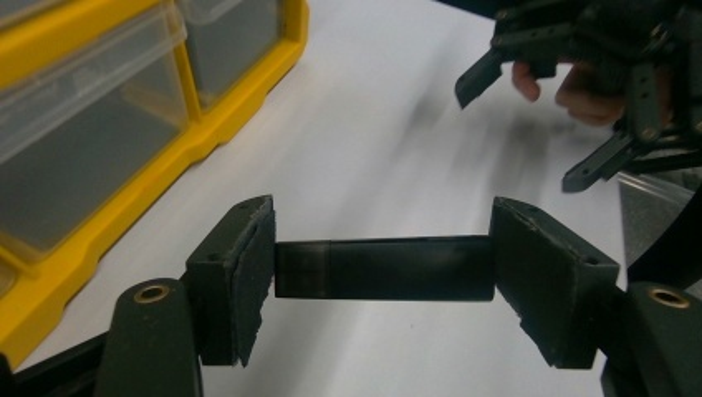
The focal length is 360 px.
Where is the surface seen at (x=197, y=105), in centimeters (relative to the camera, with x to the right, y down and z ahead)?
(-9.5, -5.8, 22.5)

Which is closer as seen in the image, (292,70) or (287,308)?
(287,308)

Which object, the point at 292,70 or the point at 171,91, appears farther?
the point at 292,70

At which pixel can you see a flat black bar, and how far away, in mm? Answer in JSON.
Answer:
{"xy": [384, 268], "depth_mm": 84}

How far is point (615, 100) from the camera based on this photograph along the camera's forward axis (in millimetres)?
240

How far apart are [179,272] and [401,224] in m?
0.141

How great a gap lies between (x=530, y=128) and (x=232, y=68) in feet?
0.853

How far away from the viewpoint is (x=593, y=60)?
8.80 inches

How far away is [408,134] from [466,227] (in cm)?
9.3

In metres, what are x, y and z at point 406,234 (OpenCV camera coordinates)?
(0.038, 0.024, 0.241)

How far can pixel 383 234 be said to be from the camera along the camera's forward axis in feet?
0.781

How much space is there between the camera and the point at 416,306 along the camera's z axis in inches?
8.33

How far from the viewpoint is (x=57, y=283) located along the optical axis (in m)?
0.165

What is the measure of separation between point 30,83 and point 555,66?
0.287 m

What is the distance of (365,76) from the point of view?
0.334m

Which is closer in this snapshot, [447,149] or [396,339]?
[396,339]

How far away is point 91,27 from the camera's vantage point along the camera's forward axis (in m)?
0.139

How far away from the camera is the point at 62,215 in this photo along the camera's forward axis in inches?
6.63
